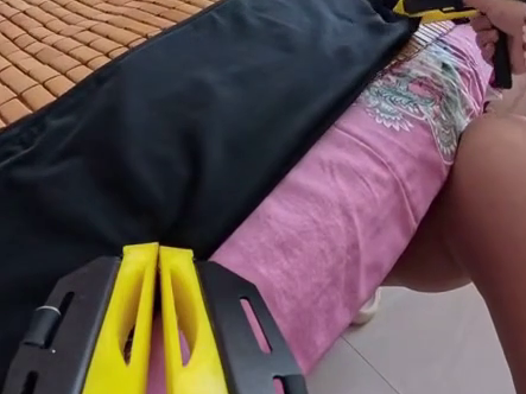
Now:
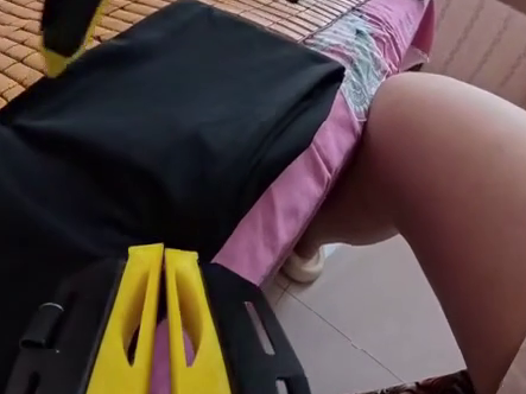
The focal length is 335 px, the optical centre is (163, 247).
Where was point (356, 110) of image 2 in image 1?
[444, 152]
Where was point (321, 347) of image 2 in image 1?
[363, 392]
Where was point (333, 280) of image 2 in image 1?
[384, 323]
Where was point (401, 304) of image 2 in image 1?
[450, 355]
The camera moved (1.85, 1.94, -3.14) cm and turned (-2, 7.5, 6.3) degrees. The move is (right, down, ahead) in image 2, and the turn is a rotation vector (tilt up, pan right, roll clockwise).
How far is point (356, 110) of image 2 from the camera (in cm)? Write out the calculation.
In image 1: (444, 152)
Lens distortion: too large to triangulate
Depth ≈ 32.8 cm
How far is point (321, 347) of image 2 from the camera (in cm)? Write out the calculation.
In image 1: (363, 392)
Lens distortion: too large to triangulate
Depth ≈ 75.8 cm
